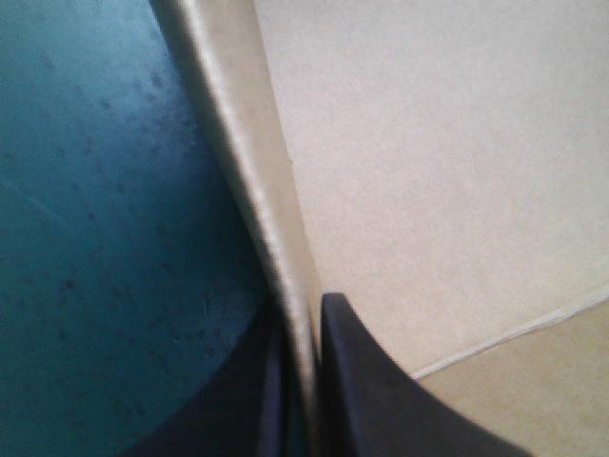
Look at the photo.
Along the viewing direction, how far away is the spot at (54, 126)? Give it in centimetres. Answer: 17.7cm.
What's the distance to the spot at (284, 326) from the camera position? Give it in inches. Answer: 3.9in.
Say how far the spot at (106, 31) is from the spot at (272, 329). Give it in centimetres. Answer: 13.7cm.
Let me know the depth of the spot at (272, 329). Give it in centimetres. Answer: 9.7cm.
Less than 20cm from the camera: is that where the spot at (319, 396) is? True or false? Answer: True.
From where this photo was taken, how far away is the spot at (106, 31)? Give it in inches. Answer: 6.9in.
